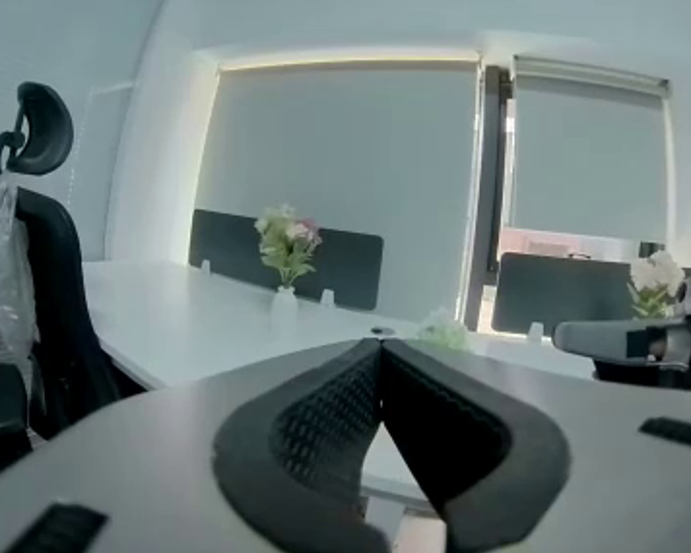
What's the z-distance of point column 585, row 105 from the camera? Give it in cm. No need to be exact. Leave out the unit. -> 76
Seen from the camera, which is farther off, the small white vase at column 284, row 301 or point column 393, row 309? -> point column 393, row 309
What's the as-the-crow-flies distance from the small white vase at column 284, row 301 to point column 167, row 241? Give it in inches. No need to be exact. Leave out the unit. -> 37
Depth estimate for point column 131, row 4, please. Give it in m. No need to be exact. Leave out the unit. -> 0.71
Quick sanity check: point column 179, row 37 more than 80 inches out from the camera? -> No
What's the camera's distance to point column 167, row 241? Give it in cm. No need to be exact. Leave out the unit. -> 129
